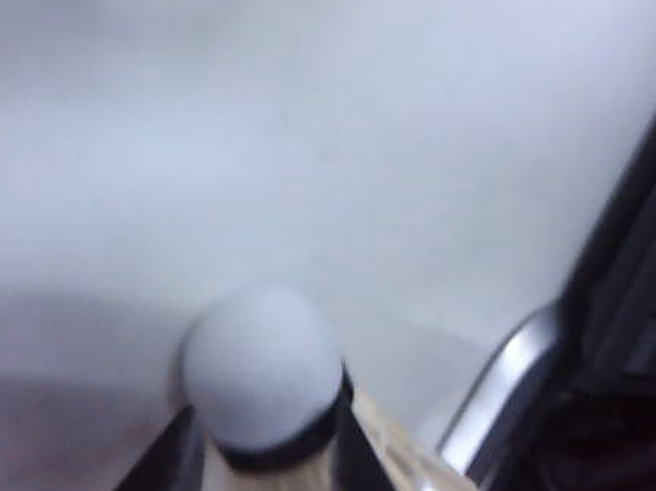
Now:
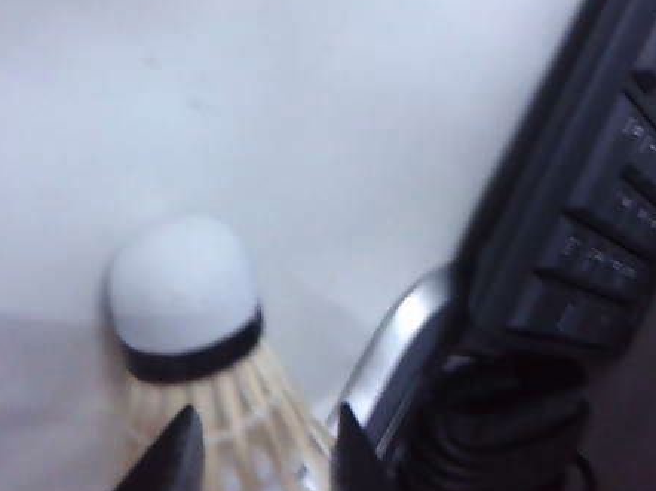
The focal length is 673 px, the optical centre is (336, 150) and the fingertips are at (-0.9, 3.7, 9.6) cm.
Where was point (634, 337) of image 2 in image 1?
out of view
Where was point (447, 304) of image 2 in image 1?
[557, 343]
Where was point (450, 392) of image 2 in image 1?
[555, 434]
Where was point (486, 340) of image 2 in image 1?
[599, 383]
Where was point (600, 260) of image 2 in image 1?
out of view
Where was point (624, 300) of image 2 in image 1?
out of view
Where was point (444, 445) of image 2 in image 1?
[549, 489]
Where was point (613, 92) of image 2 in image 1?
out of view
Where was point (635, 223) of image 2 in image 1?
out of view
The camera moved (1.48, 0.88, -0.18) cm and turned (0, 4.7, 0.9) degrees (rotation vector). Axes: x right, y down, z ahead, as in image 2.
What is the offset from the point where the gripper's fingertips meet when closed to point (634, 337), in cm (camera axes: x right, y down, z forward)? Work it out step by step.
Same point in image 1: out of view, so can't triangulate
Depth ≈ 27.8 cm
Right of the camera = (x - centre x) × depth / focal length = (634 - 336) × 27.8 / 673 = 12.3 cm
Down from the camera = (y - centre y) × depth / focal length = (337 - 150) × 27.8 / 673 = 7.7 cm
Offset = (right, down, depth) - fingertips = (12.3, 7.7, 27.8) - (-0.9, 3.7, 9.6) = (13.2, 4.0, 18.2) cm
Between the fingers? no
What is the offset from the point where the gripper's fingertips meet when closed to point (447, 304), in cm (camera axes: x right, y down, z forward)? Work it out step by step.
Same point in image 1: (557, 343)
Lens distortion: small
Without the rotation = (557, 343) rotated by (0, -4.7, -0.9) degrees = (500, 336)
Parallax in x = 500 - 447 = 53 px
Pixels from centre = 500 - 336 = 164 px
Depth = (focal length × move right - pixels from centre × move ahead) / parallax = (673 × 1.48 - 164 × (-0.18)) / 53 = (996.04 - (-29.52)) / 53 = 1025.56 / 53 = 19.4 cm
Right of the camera = (x - centre x) × depth / focal length = (447 - 336) × 19.4 / 673 = 3.2 cm
Down from the camera = (y - centre y) × depth / focal length = (304 - 150) × 19.4 / 673 = 4.4 cm
Offset = (right, down, depth) - fingertips = (3.2, 4.4, 19.4) - (-0.9, 3.7, 9.6) = (4.1, 0.7, 9.8) cm
Between the fingers? no
